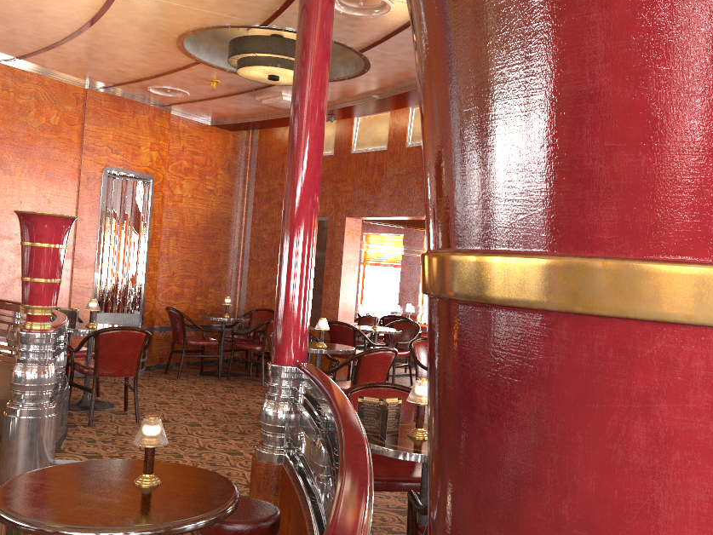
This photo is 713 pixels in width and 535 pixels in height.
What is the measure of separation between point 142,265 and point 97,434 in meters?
3.50

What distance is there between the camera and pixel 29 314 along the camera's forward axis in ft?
16.3

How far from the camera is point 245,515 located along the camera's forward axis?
317 cm

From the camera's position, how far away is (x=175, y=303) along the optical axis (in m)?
9.66

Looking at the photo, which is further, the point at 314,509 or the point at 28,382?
the point at 28,382

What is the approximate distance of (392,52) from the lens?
20.2 ft

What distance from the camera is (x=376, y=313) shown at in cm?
924

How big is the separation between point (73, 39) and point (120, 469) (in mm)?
4795

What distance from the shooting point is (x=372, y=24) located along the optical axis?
5499 mm

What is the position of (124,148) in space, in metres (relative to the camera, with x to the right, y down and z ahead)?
(-2.63, -1.35, 8.69)

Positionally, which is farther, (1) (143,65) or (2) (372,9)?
(1) (143,65)

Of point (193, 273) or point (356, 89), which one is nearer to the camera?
point (356, 89)

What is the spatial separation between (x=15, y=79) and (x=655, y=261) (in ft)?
27.5

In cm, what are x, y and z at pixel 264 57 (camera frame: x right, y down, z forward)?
(-76, -173, 628)

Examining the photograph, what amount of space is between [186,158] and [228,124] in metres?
0.69

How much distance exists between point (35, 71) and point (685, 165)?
335 inches

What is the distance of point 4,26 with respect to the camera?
6.41 meters

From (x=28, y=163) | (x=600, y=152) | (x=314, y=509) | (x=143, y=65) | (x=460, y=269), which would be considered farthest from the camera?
(x=28, y=163)

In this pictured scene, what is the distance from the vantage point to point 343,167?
9378mm

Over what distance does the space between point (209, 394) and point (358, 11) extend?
14.3 ft

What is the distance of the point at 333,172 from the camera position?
9.52 meters

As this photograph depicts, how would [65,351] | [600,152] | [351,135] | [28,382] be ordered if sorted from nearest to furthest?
[600,152], [28,382], [65,351], [351,135]

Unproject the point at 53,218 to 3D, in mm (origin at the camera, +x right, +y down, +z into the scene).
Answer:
(-1935, -313, 4892)
